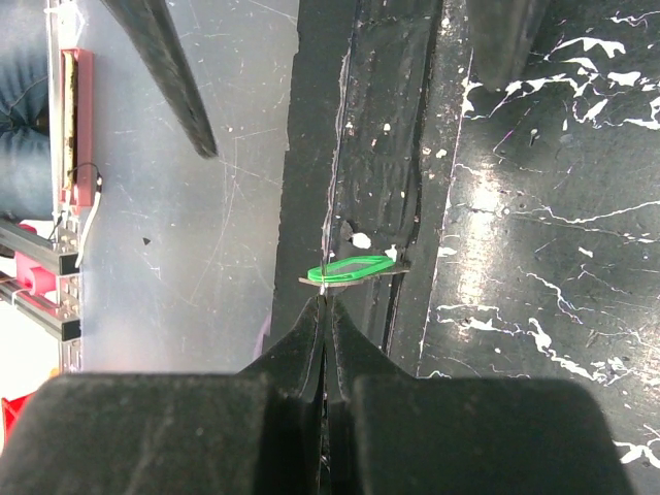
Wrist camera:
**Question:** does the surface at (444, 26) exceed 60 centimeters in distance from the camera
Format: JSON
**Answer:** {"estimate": false}

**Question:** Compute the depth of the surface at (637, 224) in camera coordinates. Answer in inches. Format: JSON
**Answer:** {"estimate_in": 9.0}

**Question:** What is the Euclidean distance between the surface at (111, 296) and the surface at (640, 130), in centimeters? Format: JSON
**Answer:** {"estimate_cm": 60.7}

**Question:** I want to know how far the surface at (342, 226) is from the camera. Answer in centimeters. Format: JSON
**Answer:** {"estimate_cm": 33.4}

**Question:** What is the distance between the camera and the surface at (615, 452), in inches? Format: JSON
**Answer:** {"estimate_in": 1.2}

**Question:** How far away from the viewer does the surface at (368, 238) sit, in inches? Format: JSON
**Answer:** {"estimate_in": 13.0}

